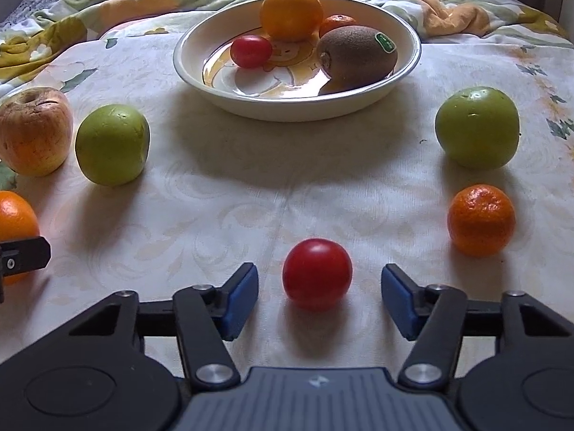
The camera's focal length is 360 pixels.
Question: Could you say which is larger in real life, the red tomato at 317,275 or the green apple?
Answer: green apple

Question: Where the mandarin is the reference, is the red tomato at 317,275 right or left of it in the photo?
Answer: left

Question: quick one: does the red tomato at 317,275 move right or left to get to the green apple?
Answer: right

Question: In the wrist camera image, does the kiwi need to be moved right or left to be at the green apple?
Answer: right

Question: hey, quick one: if someone slid the kiwi over to the red tomato at 317,275, would it be getting closer to the camera or farther from it?
Answer: closer

